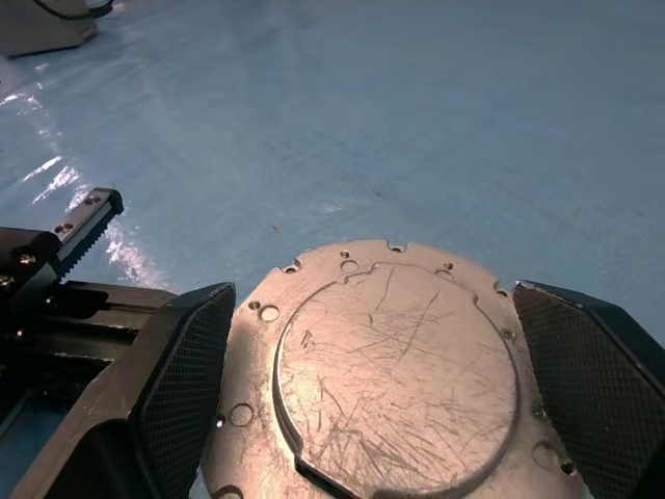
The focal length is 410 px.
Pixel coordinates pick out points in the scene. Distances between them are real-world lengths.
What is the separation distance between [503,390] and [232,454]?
0.056m

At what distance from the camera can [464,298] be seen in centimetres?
10.1

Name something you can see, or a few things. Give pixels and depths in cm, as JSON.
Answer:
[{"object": "lid", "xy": [395, 364], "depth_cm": 8.9}]

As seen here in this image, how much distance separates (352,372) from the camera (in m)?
0.089

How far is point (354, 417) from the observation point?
0.081 m

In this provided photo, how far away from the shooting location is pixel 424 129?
25.6cm

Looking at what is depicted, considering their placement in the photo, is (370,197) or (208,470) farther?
(370,197)

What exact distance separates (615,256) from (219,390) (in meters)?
0.163

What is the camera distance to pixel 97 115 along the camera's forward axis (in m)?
0.383

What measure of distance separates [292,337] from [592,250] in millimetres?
141

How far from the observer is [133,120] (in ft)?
1.180

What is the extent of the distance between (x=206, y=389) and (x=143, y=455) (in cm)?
2.3

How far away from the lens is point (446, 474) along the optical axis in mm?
73

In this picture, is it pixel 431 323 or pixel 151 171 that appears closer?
pixel 431 323

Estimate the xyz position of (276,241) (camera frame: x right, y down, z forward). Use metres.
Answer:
(-0.026, -0.004, 0.208)

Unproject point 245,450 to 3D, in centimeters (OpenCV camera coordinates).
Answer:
(-1.6, 4.0, 8.1)

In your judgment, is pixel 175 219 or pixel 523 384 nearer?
pixel 523 384

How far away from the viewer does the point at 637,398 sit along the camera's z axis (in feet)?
0.202
